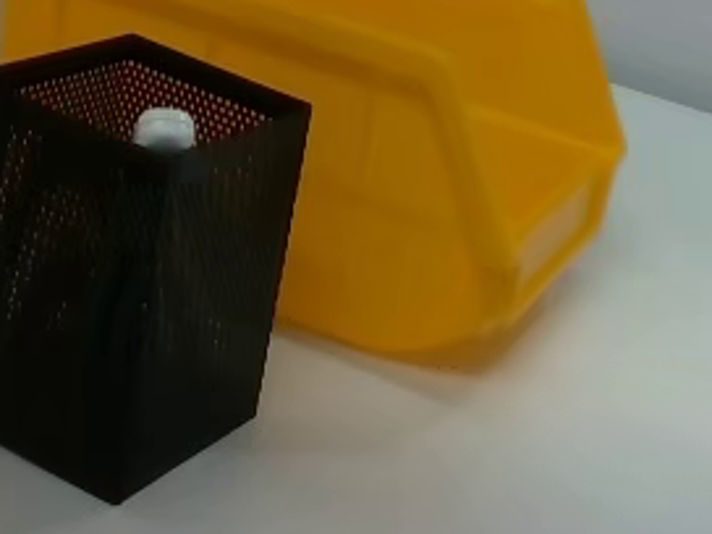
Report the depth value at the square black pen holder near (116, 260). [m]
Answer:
I'd say 0.437 m.
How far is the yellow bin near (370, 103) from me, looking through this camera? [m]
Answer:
I'd estimate 0.525 m.
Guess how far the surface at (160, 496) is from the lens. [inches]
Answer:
About 18.6 in from the camera.
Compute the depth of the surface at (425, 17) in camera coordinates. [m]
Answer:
Somewhere near 0.641 m.
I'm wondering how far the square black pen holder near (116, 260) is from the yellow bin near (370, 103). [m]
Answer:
Approximately 0.123 m.
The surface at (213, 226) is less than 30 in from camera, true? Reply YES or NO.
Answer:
YES
